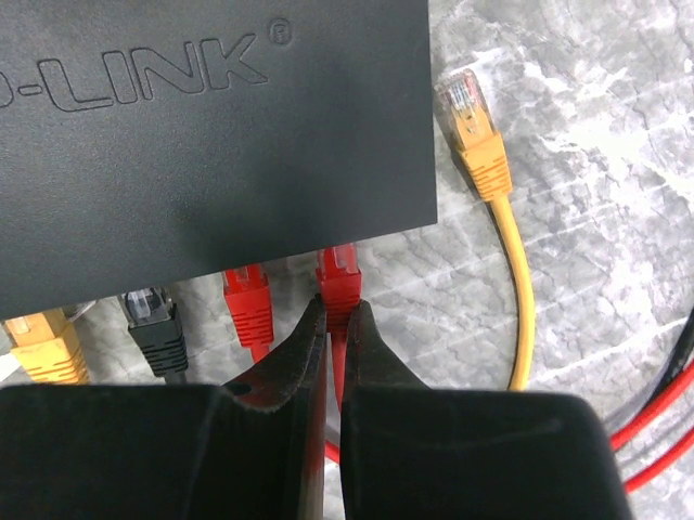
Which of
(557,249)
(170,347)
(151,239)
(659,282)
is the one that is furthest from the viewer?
(659,282)

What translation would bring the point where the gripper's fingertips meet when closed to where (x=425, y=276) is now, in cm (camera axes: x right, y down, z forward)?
(3.2, -1.1, 1.2)

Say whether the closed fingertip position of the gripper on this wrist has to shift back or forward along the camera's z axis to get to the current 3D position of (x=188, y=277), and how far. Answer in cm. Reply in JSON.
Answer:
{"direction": "back", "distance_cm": 3.8}

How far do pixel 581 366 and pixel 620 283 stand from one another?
1.79 inches

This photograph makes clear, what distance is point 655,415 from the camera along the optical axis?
21.9 cm

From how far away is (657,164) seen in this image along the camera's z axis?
0.169 metres

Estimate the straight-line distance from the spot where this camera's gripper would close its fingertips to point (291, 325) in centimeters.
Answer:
1.9

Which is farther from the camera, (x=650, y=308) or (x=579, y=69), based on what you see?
(x=650, y=308)

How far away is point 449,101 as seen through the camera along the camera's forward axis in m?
0.135

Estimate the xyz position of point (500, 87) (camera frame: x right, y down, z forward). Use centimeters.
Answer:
(4.8, -5.6, 13.9)

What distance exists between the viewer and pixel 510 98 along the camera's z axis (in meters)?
0.141

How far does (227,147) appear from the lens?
0.101 meters

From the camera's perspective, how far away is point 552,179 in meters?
0.158

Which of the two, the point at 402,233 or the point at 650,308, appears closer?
the point at 402,233

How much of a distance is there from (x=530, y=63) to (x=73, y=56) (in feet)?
0.420

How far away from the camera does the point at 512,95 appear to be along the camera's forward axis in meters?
0.141

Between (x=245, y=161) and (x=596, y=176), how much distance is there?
0.134 m

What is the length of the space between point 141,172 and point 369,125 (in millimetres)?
55

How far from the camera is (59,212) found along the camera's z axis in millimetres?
96

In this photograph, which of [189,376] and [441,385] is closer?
[189,376]

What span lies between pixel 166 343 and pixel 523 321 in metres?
0.139

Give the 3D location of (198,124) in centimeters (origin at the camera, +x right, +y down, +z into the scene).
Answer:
(-3.6, -3.1, 9.7)

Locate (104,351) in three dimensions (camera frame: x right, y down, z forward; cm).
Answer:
(-8.3, 3.1, 14.0)

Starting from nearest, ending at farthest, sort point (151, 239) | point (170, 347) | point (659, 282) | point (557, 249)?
1. point (151, 239)
2. point (170, 347)
3. point (557, 249)
4. point (659, 282)

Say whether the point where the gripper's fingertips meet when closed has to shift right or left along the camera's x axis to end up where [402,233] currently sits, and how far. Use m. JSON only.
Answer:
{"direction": "right", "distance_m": 0.022}

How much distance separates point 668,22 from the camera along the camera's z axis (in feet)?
0.476
